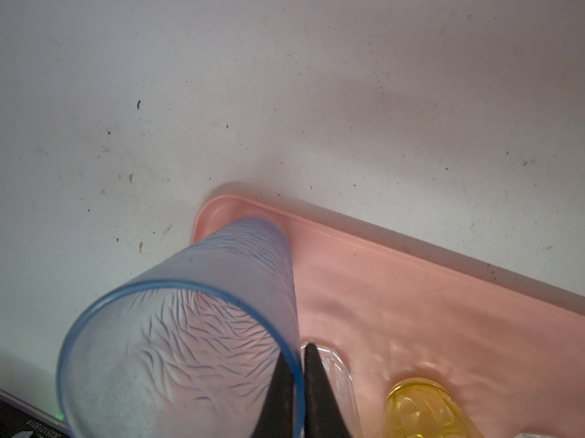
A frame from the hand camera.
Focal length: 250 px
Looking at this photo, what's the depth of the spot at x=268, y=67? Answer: 8.0 inches
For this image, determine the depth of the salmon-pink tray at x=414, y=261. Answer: 7.8 inches
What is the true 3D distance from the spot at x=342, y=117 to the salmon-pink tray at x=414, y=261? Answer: 4.9 inches
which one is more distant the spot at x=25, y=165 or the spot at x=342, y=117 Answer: the spot at x=25, y=165
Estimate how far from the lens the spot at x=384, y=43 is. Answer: 7.3 inches
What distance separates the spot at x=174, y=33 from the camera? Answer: 8.4 inches
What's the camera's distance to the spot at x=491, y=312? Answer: 7.6 inches
